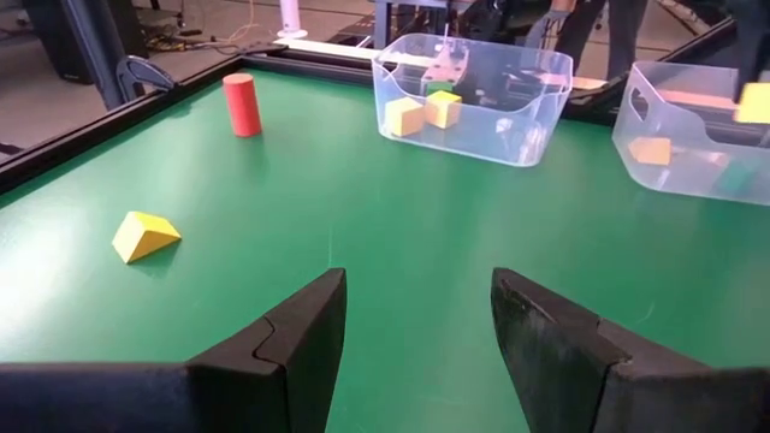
[request] From the camera's view, does putting your hand on the right side of the yellow cube at x=442, y=106 and pushing move the yellow cube at x=442, y=106 toward the red cylinder at x=238, y=82?
[reply] Yes.
[request] Suppose you stand behind the camera facing the same way. Which shoulder, left or right, is the red cylinder at x=238, y=82 closer to?
[reply] Left.
[request] In the camera's view, shifting the gripper which way, right or left, would narrow the sideways gap to the yellow cube at x=442, y=106?
[reply] Right.
